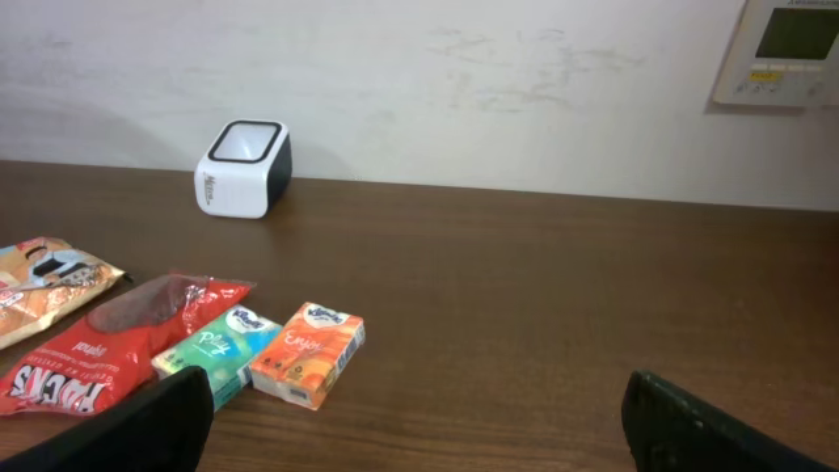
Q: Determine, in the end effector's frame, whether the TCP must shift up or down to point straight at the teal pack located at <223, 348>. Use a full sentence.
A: To aim directly at the teal pack located at <223, 348>, the end effector must shift, in its own frame, down.
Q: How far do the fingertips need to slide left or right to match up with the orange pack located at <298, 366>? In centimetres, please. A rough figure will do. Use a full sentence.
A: Lining my fingers up with the orange pack located at <298, 366> takes a sideways move of 8 centimetres to the left.
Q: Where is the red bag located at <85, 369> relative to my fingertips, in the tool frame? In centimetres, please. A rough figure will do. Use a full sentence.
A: The fingertips will meet the red bag located at <85, 369> after a gripper-frame move of 21 centimetres to the left, 12 centimetres down and 14 centimetres forward.
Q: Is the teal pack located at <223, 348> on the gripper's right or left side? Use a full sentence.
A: Relative to the gripper, the teal pack located at <223, 348> is on the left.
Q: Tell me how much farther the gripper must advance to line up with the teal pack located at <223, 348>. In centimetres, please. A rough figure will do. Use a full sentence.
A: The axial distance from the jaws to the teal pack located at <223, 348> is 16 centimetres.
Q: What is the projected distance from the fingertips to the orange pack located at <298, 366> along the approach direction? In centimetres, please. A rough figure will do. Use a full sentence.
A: The along-axis distance from the fingertips to the orange pack located at <298, 366> works out to 15 centimetres.
